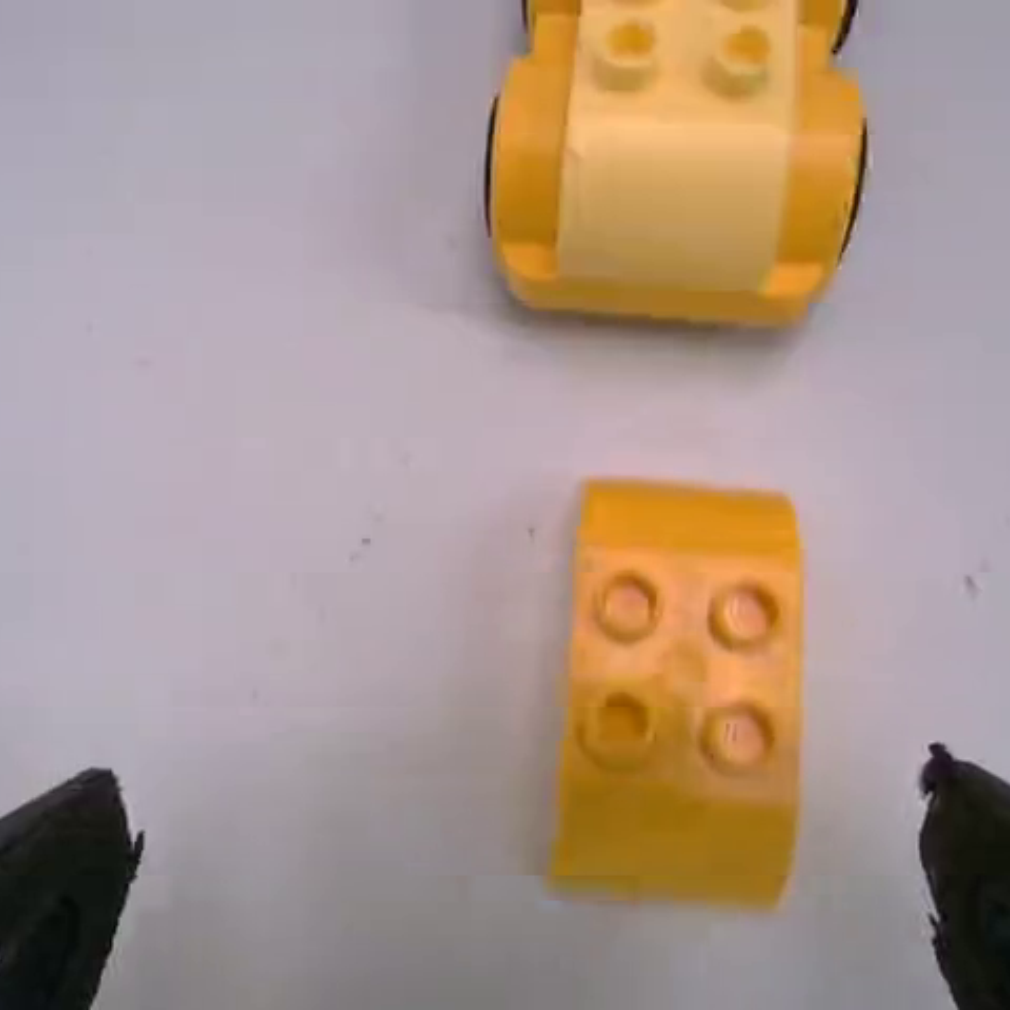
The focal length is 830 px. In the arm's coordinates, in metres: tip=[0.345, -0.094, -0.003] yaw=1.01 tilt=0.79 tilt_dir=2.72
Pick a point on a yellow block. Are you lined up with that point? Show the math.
Yellow block: pixel (684, 670)
Going straight down, the gripper lands at: (544, 807)
Offset right in the picture ≈ 0.019 m
Offset up in the picture ≈ 0.018 m
Picture right, in the arm's axes = (cos(yaw), sin(yaw)) = (cos(1.01), sin(1.01)) = (0.532, 0.847)
Picture up, in the arm's axes = (-sin(yaw), cos(yaw)) = (-0.847, 0.532)
Move = offset right × picture right + offset up × picture up = 0.019 × (0.532, 0.847) + 0.018 × (-0.847, 0.532) = (-0.005, 0.026) m
New position = tip + move = (0.345, -0.094) + (-0.005, 0.026) = (0.340, -0.068) m
Length of the move = √((-0.005)² + 0.026²) = 0.026 m
Lined up (within 0.02 m)? 0.026 ≥ 0.02, so no
